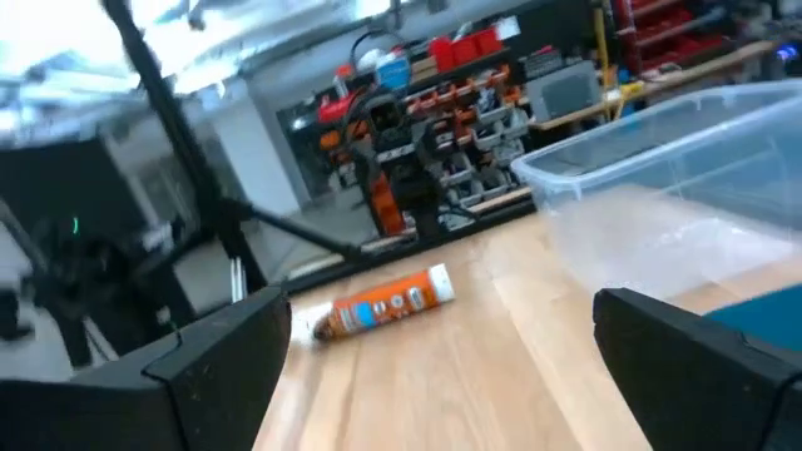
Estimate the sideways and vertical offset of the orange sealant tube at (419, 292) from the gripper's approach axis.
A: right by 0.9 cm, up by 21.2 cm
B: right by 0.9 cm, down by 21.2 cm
B: right by 0.9 cm, down by 21.2 cm
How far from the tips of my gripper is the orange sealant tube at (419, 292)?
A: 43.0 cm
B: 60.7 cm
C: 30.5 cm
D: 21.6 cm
A: 43.0 cm
